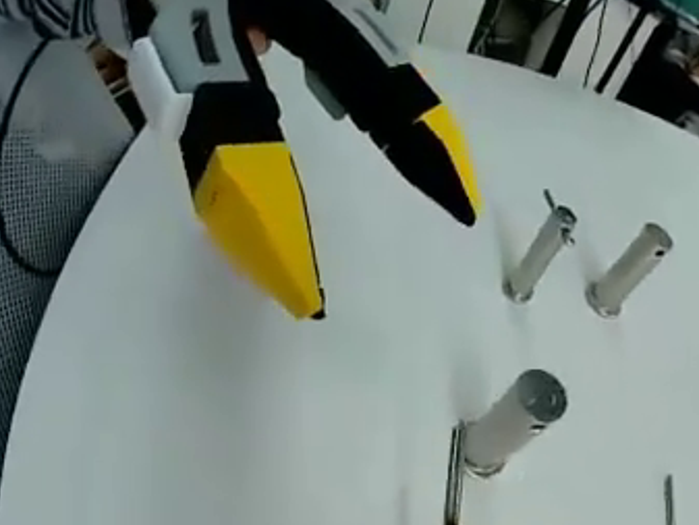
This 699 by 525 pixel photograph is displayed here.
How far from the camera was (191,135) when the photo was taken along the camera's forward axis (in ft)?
0.355

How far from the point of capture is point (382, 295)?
0.741 feet

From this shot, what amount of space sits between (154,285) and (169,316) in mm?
23

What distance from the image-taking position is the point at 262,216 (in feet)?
0.343

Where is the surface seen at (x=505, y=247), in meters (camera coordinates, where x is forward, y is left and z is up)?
(0.261, -0.095, 0.011)

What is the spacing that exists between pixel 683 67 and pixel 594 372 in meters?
2.340

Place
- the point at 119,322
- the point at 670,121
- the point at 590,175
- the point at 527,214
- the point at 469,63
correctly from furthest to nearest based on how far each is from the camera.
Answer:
the point at 670,121 → the point at 469,63 → the point at 590,175 → the point at 527,214 → the point at 119,322

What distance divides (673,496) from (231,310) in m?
0.251

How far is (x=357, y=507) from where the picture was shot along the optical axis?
15.6 centimetres

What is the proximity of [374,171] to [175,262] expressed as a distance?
141 mm

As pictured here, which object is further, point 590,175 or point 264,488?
point 590,175

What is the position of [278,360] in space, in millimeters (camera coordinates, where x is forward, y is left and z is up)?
(197, 33, -44)

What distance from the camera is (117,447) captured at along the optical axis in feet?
0.529

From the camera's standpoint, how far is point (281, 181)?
11.1 centimetres

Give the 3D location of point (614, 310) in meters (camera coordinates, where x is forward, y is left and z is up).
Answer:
(0.233, -0.161, -0.025)

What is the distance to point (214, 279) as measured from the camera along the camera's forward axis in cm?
22.3

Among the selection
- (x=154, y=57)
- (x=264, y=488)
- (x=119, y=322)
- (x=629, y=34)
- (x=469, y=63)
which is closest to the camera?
(x=154, y=57)

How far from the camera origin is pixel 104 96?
0.291m

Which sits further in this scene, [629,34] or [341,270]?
[629,34]

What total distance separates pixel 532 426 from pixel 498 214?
7.17 inches

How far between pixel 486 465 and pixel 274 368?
0.335 ft

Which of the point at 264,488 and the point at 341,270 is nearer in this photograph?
the point at 264,488

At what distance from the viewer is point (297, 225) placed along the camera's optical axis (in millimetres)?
110
